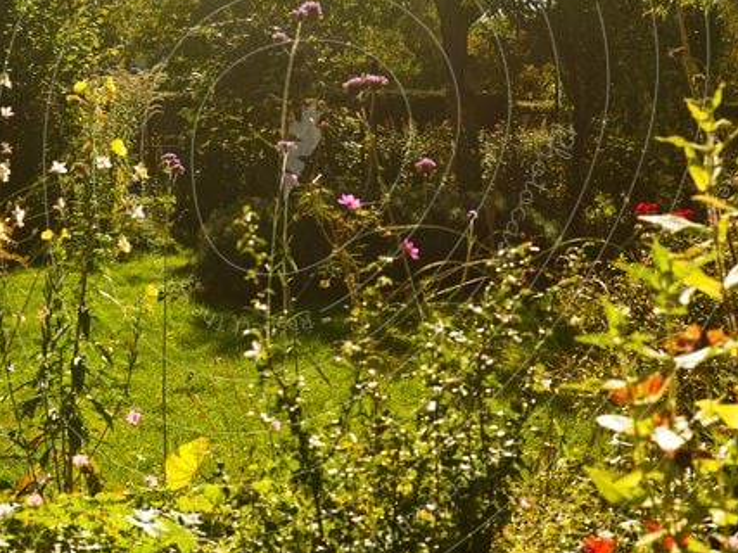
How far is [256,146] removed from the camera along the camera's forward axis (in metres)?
6.03

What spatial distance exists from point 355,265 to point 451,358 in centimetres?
143

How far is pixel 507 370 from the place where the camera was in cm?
318

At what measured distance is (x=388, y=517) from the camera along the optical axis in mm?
2780

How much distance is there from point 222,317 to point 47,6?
2.03m

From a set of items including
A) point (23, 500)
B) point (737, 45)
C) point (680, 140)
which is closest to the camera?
point (680, 140)

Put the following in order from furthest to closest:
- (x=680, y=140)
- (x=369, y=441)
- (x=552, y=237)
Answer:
(x=552, y=237), (x=369, y=441), (x=680, y=140)

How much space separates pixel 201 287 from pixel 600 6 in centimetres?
310

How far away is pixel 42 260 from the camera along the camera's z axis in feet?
21.4

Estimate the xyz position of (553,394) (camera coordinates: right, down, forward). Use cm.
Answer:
(52, 33, 345)

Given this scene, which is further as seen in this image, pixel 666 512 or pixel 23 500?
pixel 23 500

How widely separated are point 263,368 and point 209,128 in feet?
10.1

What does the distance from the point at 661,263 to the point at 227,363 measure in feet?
13.6

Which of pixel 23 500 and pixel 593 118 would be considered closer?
pixel 23 500

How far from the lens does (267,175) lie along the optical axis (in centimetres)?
662

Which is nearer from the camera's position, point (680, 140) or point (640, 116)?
point (680, 140)

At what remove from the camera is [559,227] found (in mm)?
6167

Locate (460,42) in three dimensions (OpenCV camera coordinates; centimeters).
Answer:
(38, -97, 496)

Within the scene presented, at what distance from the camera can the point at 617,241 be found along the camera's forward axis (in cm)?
639

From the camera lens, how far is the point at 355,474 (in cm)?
281

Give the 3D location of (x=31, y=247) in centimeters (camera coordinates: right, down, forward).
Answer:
(-192, -16, 675)

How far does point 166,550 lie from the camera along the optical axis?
9.76 feet

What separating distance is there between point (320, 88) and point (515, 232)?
1.36m
